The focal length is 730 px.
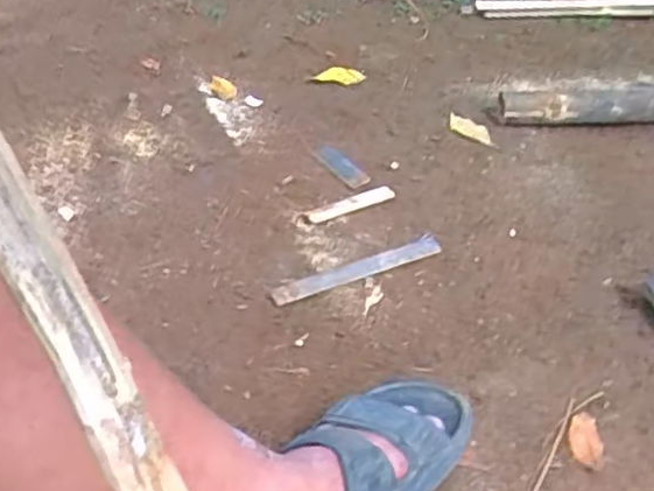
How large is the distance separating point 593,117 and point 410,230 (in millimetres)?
434

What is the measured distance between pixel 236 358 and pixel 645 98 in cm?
81.2

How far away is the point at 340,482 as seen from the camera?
584 mm

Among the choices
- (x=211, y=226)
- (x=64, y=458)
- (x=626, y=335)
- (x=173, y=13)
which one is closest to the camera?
(x=64, y=458)

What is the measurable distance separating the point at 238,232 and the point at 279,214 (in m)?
0.063

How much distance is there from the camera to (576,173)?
1.114 m

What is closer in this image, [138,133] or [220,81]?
[138,133]

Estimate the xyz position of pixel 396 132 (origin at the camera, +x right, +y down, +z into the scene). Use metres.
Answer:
(0.111, -0.181, 1.173)

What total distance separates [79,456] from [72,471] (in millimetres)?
10

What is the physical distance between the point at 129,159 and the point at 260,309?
1.278ft

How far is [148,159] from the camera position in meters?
1.108

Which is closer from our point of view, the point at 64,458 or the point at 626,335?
the point at 64,458

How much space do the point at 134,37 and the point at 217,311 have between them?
0.776 meters

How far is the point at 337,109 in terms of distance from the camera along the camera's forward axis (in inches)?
48.48

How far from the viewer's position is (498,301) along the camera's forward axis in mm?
894

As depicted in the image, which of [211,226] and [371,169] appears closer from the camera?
[211,226]

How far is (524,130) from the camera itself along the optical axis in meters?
1.190

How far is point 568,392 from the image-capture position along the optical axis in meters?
0.781

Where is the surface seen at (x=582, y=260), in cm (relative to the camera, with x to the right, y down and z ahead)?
(33.0, 2.0, 95.9)

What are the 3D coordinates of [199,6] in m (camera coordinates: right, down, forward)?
(-0.272, -0.512, 1.559)

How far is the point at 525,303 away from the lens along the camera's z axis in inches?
35.44

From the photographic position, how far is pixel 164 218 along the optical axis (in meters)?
0.993

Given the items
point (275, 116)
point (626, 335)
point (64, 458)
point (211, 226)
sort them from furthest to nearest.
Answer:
point (275, 116)
point (211, 226)
point (626, 335)
point (64, 458)
